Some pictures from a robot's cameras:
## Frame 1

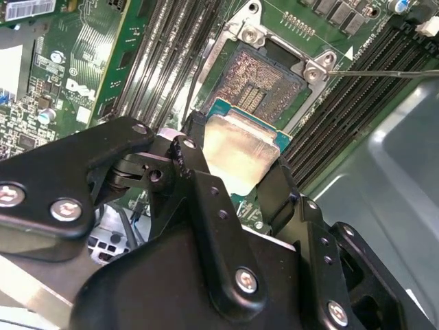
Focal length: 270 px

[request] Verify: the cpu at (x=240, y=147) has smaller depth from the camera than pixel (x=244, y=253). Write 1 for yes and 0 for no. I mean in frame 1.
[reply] 0
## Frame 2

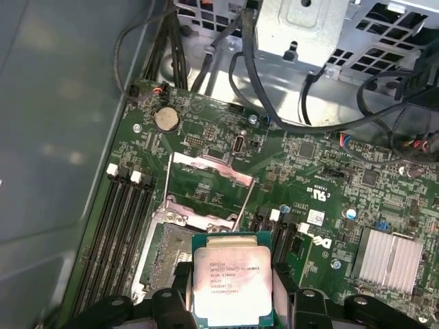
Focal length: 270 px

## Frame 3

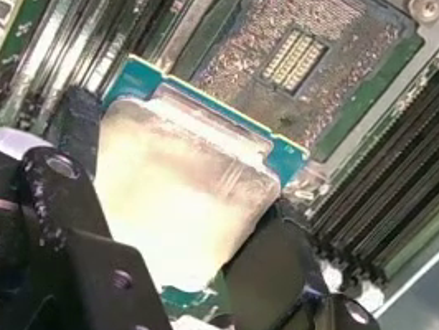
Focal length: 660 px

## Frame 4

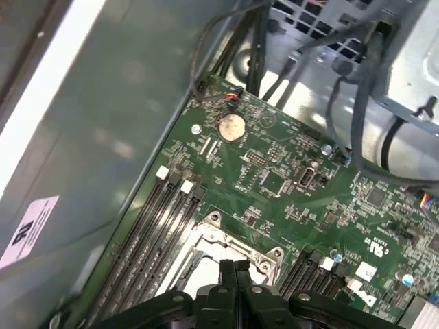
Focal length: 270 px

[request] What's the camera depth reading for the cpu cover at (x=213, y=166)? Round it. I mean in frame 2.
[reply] roughly 23cm
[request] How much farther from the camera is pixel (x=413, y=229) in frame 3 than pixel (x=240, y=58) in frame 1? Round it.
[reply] 9cm
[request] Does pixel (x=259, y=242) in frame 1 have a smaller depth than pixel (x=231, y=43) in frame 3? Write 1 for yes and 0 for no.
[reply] 1
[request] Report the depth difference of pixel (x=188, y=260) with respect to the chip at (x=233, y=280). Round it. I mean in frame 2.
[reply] roughly 8cm
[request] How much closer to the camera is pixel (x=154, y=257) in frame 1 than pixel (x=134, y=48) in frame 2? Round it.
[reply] 17cm
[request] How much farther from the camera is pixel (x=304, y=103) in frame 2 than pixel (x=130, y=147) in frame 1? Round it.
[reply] 15cm
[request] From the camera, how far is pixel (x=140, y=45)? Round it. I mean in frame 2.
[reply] roughly 24cm
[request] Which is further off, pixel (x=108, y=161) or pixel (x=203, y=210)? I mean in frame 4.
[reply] pixel (x=203, y=210)
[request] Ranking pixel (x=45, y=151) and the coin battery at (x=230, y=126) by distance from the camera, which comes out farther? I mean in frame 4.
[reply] the coin battery at (x=230, y=126)
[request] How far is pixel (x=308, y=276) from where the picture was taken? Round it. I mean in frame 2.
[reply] roughly 23cm
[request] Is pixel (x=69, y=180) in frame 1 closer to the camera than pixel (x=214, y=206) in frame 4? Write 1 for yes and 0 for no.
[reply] 1
